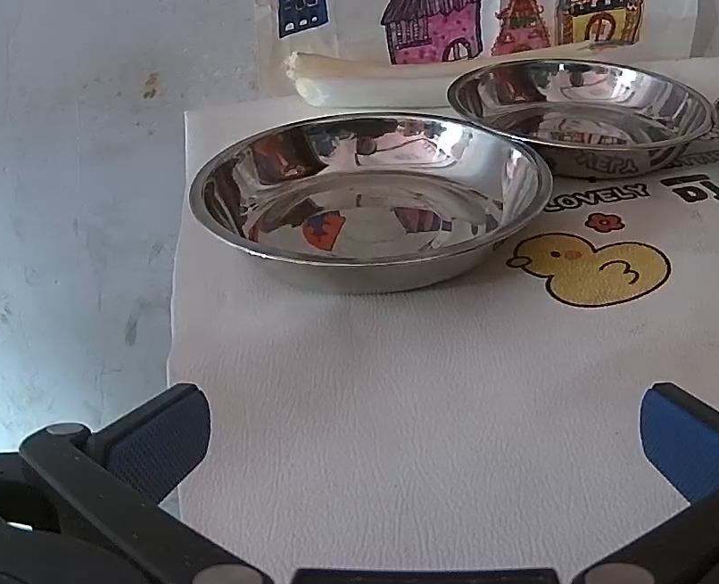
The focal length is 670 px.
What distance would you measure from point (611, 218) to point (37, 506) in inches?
11.40

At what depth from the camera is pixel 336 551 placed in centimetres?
17.7

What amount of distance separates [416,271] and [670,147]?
172mm

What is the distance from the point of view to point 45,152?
1.535 ft

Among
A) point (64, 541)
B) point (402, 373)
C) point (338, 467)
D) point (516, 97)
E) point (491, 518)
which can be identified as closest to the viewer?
point (64, 541)

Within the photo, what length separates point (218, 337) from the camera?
0.855ft

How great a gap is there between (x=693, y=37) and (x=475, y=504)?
497 millimetres

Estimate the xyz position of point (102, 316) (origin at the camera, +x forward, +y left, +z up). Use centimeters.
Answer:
(55.7, 22.5, -2.4)

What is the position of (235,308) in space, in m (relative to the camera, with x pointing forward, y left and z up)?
(0.276, 0.052, -0.007)

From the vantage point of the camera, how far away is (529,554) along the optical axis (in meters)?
0.17

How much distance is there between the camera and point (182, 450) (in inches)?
4.86

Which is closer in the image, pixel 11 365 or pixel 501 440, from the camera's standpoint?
pixel 501 440

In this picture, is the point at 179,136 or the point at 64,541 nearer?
the point at 64,541

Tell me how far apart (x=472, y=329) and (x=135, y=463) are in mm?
167

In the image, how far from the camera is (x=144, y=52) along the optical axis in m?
0.44

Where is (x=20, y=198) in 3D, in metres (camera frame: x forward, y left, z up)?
(0.483, 0.273, 0.068)

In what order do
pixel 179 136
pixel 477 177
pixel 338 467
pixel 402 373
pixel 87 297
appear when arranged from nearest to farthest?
pixel 338 467 → pixel 402 373 → pixel 477 177 → pixel 179 136 → pixel 87 297

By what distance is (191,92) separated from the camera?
466 mm

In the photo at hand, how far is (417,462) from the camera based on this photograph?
0.661 feet

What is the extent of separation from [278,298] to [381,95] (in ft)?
0.69

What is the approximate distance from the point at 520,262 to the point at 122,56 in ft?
1.07

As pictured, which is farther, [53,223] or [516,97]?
[53,223]

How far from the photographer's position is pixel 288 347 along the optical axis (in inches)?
9.92
